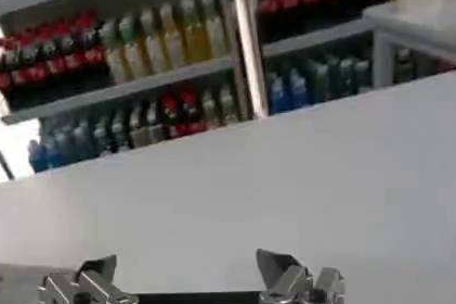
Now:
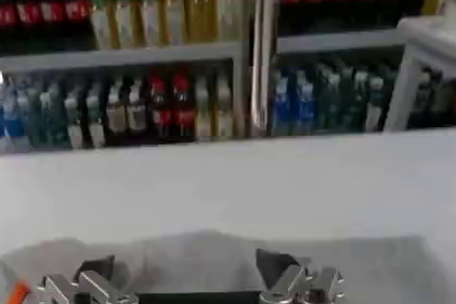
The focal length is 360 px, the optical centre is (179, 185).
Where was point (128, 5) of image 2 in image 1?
[135, 44]
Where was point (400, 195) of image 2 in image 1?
[330, 138]
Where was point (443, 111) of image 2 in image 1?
hidden
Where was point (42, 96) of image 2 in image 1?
[76, 130]
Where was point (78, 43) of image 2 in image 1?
[99, 82]
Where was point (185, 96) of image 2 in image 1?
[194, 108]
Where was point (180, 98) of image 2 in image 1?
[190, 111]
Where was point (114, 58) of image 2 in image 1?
[129, 88]
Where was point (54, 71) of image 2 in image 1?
[82, 108]
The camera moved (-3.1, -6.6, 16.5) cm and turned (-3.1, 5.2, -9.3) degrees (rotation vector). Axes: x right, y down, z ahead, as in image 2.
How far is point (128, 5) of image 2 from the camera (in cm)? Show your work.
In image 1: (135, 44)
Lens distortion: small
Corrected for the turn = (135, 44) rotated by (3.1, -5.2, 9.3) degrees = (126, 11)
Parallax in y = 11 - 5 = 6 px, too small to triangulate
Depth by eye: about 102.6 cm
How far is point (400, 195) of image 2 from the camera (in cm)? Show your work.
In image 1: (330, 138)
Lens distortion: small
Corrected for the turn = (330, 138) rotated by (3.1, -5.2, 9.3) degrees = (301, 142)
Parallax in x = 301 - 400 = -99 px
Pixels from centre = 301 - 179 = 122 px
Depth = (focal length * move right - pixels from centre * move ahead) / parallax = (360 * (-3.1) - 122 * 16.5) / (-99) = (-1116 - 2013) / (-99) = -3129 / (-99) = 31.6 cm
